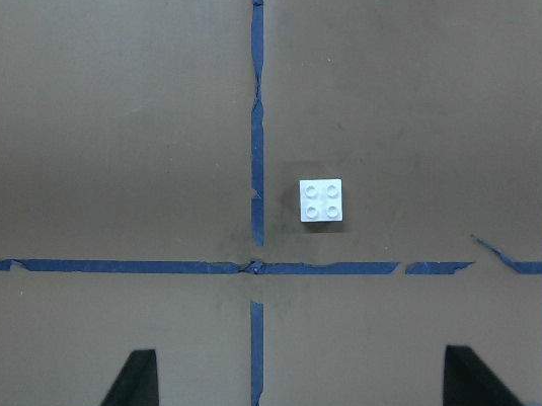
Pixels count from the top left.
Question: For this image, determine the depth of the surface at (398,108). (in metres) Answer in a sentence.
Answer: Its depth is about 0.373 metres.

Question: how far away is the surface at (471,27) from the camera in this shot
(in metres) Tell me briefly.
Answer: About 0.367 metres.

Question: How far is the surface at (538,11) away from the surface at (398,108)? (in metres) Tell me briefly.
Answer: Straight line: 0.132 metres.

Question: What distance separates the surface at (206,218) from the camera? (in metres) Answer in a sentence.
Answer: It's roughly 0.382 metres from the lens.

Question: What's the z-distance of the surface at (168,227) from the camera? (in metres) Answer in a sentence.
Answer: I'd say 0.383 metres.

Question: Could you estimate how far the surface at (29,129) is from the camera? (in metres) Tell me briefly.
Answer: Roughly 0.381 metres from the viewpoint.

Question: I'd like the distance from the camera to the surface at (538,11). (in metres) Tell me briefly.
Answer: Looks like 0.366 metres.

